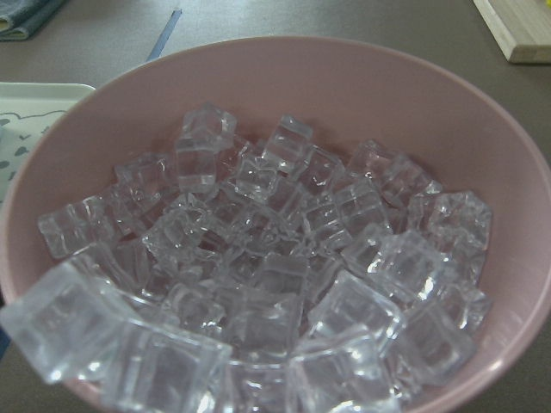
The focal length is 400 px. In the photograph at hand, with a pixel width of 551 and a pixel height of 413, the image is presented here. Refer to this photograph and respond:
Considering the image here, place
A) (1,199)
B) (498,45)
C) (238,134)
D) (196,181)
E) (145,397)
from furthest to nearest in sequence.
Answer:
(498,45) → (1,199) → (238,134) → (196,181) → (145,397)

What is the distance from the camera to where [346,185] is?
0.668 ft

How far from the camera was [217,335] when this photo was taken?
0.481ft

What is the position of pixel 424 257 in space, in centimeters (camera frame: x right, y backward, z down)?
(5.8, -15.7, 1.9)

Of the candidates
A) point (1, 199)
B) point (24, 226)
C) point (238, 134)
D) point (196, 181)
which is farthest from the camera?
point (1, 199)

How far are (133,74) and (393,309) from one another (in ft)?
0.54

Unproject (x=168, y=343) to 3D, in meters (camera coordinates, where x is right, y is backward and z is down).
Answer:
(-0.032, -0.117, 0.040)

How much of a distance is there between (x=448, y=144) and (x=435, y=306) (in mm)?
85

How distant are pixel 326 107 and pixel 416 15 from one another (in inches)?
11.32

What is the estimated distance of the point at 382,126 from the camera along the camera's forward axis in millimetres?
218

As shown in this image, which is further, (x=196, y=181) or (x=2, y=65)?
(x=2, y=65)

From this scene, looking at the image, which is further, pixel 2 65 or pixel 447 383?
pixel 2 65

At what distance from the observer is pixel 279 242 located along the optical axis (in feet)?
0.62

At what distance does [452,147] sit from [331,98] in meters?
0.07

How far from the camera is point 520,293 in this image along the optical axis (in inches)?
5.16

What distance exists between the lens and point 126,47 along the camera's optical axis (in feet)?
1.38

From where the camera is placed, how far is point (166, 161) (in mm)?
215

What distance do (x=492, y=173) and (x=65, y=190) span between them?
0.18m

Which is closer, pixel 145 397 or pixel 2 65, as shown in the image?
pixel 145 397

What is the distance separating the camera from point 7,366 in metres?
0.20

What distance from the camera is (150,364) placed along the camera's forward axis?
114mm

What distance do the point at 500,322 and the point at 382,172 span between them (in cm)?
9.8

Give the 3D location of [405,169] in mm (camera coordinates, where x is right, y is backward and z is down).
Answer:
(65, -202, -20)
